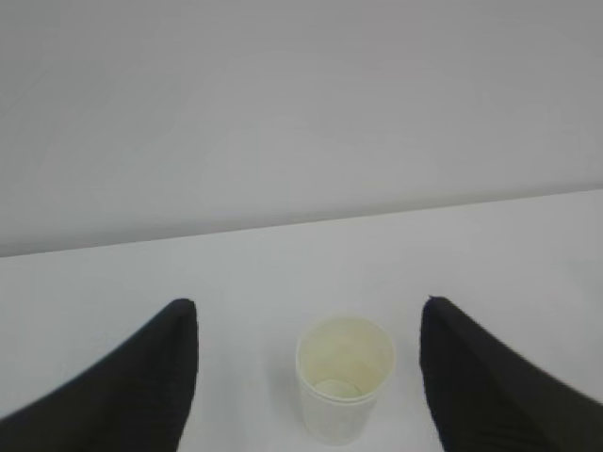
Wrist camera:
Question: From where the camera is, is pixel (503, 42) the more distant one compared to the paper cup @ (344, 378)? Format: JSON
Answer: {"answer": true}

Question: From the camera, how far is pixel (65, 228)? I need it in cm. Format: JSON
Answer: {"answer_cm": 52.1}

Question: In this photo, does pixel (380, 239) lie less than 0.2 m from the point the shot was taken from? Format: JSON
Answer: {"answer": false}

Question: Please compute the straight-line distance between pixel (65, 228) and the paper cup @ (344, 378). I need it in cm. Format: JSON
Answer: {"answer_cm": 34.7}

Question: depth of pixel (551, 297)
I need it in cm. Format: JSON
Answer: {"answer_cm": 50.8}

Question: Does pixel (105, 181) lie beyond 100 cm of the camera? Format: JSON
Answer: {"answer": false}

